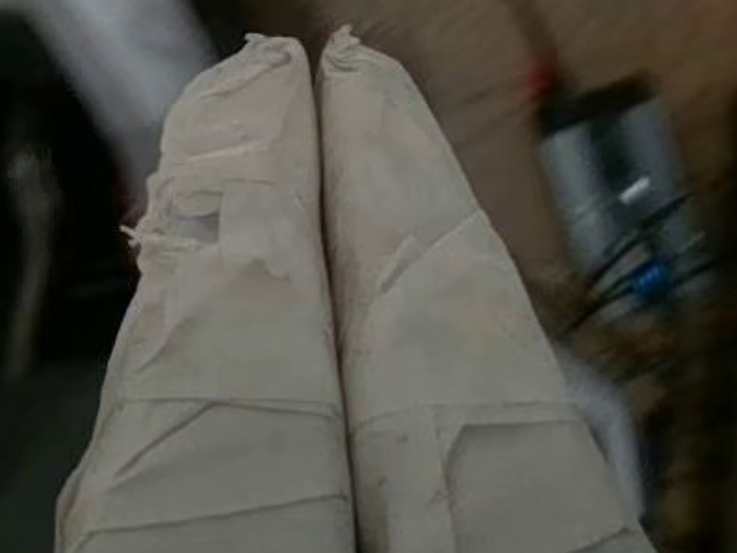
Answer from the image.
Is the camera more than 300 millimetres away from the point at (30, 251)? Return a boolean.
True
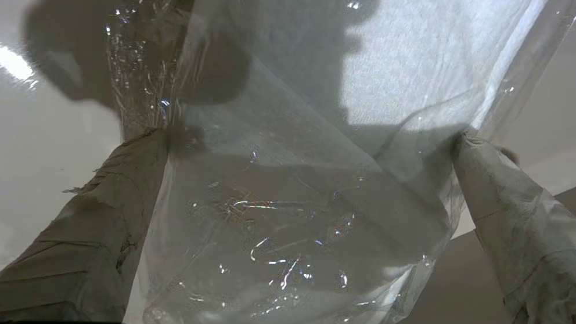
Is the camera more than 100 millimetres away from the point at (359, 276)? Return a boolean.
True
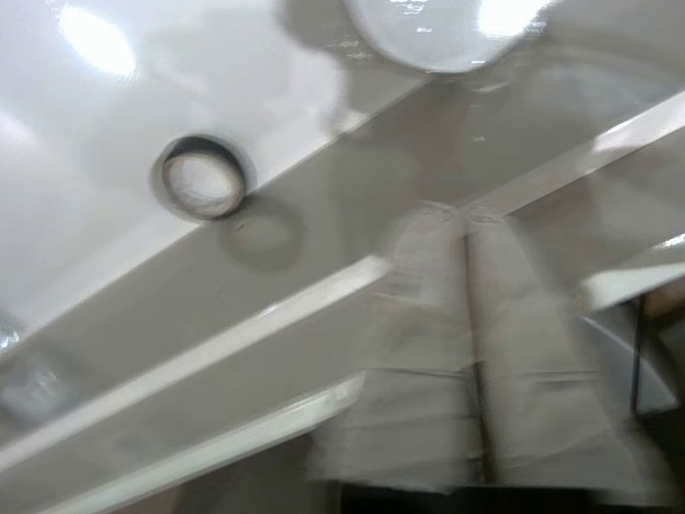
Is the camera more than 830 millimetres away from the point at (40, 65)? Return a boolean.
False
